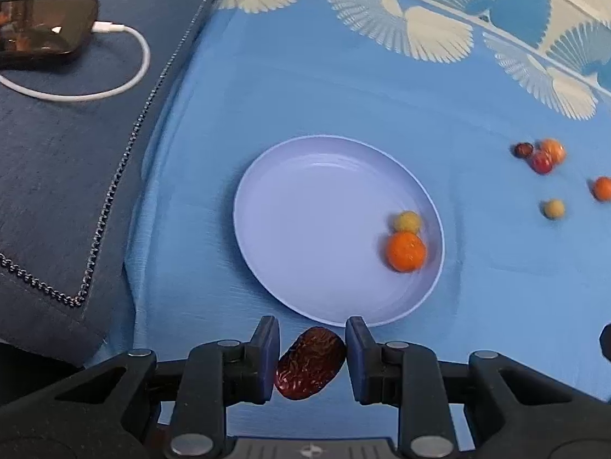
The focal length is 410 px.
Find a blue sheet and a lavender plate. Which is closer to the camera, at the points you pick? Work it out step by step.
Blue sheet: pixel (327, 91), depth ≈ 48.7 cm
Lavender plate: pixel (316, 212), depth ≈ 38.6 cm
Comparison: 38.6 < 48.7
Answer: lavender plate
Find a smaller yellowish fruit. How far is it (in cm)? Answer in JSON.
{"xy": [407, 221], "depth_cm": 38.5}
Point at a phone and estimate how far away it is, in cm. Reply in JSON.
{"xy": [0, 34], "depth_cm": 19.8}
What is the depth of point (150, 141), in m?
0.364
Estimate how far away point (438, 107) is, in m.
0.521
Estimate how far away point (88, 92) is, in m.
0.241
